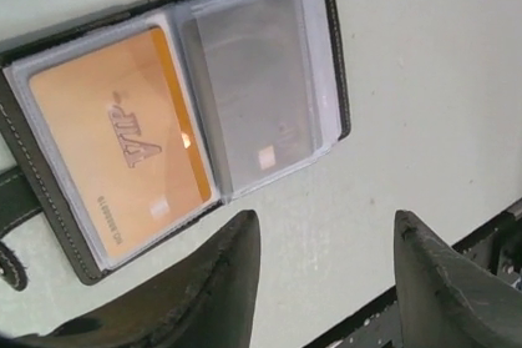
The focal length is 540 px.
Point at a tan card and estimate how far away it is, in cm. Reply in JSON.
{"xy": [109, 99], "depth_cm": 20.5}
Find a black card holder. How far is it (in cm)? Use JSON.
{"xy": [21, 193], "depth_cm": 20.0}
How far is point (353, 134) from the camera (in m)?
0.319
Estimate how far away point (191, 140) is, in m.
0.237
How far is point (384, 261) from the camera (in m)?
0.390
